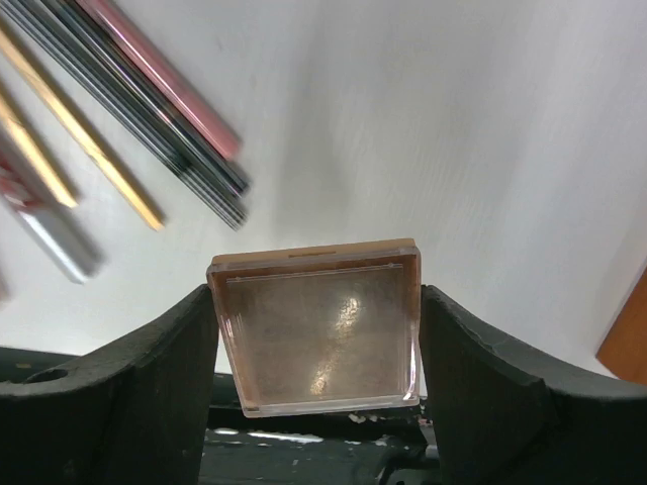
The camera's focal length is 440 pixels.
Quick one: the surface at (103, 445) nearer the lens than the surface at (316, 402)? yes
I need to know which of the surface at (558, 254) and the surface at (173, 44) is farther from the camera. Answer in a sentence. I'd go with the surface at (558, 254).
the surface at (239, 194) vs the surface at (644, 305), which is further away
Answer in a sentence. My answer is the surface at (644, 305).
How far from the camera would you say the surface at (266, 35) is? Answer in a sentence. The camera is 0.188 m from the surface at (266, 35).
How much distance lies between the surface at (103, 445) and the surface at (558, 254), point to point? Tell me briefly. Estimated: 0.259 m.
